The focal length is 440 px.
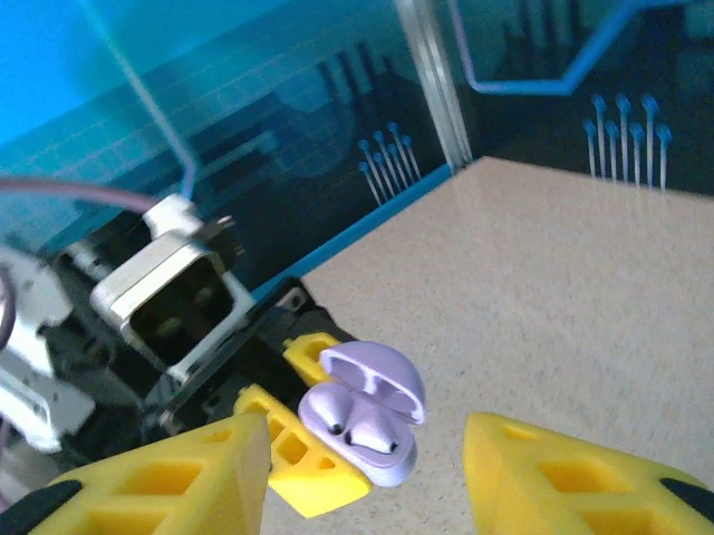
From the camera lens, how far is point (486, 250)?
0.67 metres

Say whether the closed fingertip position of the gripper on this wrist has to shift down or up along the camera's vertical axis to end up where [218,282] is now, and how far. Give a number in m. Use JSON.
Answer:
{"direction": "up", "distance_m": 0.030}

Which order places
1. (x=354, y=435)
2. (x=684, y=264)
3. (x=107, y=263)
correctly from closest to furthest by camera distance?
(x=354, y=435) < (x=107, y=263) < (x=684, y=264)

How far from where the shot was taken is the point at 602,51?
585 mm

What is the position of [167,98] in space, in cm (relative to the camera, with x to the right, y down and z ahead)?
(-30.5, -27.7, 69.2)

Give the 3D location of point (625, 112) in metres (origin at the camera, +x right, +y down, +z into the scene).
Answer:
(0.372, -0.224, 0.603)

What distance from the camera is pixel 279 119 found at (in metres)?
0.78

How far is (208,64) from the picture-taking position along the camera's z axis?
0.70 m

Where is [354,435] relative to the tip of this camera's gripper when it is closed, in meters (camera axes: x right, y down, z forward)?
(-0.003, 0.024, 0.064)

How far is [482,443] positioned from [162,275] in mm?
133

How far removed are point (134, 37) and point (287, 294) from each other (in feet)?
2.04

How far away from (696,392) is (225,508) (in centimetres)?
46.0

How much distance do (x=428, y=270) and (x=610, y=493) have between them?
629 millimetres

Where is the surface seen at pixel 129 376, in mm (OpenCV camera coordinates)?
(-154, 70, 292)

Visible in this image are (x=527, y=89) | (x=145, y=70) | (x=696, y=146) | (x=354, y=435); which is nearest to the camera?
(x=354, y=435)

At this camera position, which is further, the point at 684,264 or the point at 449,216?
the point at 449,216

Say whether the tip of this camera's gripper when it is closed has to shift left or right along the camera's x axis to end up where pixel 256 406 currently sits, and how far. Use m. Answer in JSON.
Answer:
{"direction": "left", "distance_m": 0.045}

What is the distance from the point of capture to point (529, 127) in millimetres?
771

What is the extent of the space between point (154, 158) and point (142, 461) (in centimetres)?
74.1

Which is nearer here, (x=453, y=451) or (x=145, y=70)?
(x=453, y=451)

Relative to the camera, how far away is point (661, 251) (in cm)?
53.1

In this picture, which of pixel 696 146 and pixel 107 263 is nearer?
pixel 107 263

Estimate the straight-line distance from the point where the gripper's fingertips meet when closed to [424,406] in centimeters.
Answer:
6.6

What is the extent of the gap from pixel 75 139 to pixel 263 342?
628 millimetres

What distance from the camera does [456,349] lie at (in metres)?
0.54

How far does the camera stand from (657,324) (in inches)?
17.87

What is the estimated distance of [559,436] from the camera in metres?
0.08
